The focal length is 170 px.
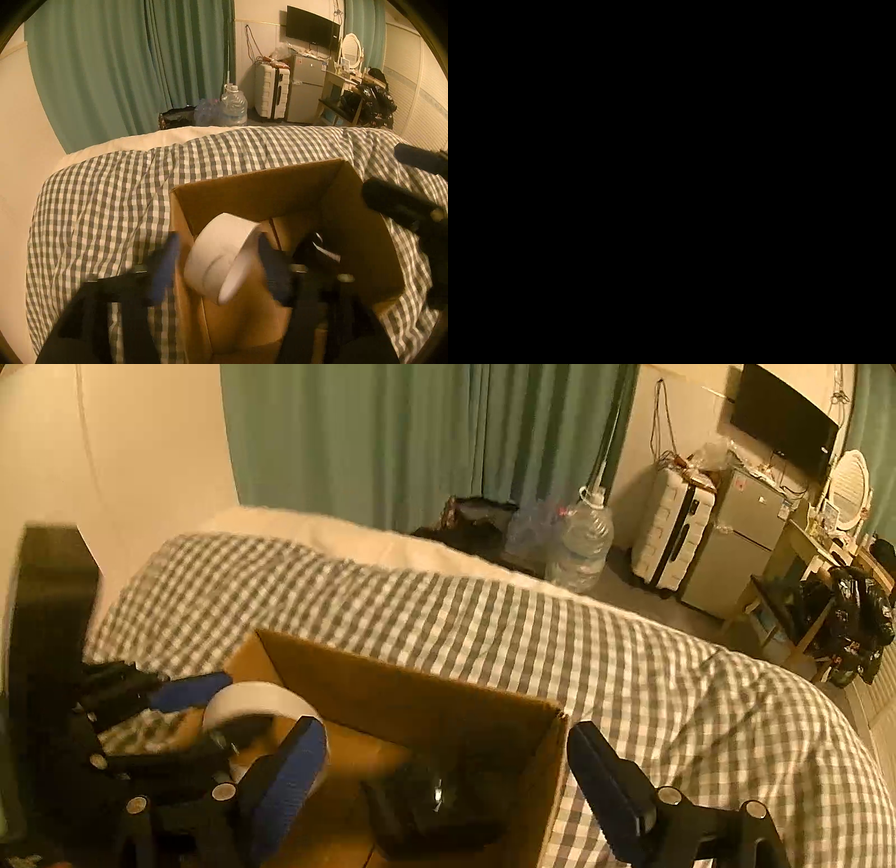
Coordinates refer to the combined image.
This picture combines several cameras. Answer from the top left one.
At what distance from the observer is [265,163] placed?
0.30 m

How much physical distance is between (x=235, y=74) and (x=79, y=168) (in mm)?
1983

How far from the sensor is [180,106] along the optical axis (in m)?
1.96

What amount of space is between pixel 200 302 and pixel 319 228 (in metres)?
0.21

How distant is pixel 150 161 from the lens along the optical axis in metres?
0.33

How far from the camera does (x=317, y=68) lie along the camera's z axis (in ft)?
3.96

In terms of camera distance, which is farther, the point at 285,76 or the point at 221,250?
the point at 285,76

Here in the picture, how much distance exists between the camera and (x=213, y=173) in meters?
0.29

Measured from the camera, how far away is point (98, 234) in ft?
0.73

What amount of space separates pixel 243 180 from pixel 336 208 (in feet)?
0.51

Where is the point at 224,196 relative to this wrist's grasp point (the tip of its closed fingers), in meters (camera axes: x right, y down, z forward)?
(0.008, -0.030, 0.052)

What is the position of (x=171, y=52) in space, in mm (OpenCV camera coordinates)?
(-526, -1576, 1419)

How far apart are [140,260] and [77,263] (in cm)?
11.0

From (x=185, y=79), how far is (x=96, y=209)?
2.03 m

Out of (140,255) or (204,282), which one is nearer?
(204,282)

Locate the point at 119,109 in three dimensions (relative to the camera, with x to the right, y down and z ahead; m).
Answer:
(-0.695, -0.583, 0.968)

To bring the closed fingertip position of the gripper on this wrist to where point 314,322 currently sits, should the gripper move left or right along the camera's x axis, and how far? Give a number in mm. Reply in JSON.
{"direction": "right", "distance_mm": 36}

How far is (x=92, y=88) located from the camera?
635 mm

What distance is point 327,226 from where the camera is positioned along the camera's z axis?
9.00 inches

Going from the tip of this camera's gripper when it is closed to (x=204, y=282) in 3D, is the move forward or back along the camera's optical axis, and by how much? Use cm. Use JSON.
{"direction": "back", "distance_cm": 2.4}

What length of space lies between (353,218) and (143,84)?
1.75m

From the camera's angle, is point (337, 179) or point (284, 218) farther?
point (284, 218)

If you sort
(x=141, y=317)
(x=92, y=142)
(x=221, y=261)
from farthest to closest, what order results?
(x=92, y=142), (x=221, y=261), (x=141, y=317)

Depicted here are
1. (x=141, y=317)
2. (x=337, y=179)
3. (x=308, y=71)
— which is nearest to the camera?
(x=141, y=317)

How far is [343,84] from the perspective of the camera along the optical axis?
121.3 cm

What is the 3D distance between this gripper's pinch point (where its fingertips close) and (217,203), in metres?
0.06

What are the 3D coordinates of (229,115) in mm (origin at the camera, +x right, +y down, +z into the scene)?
(103, -679, 1418)
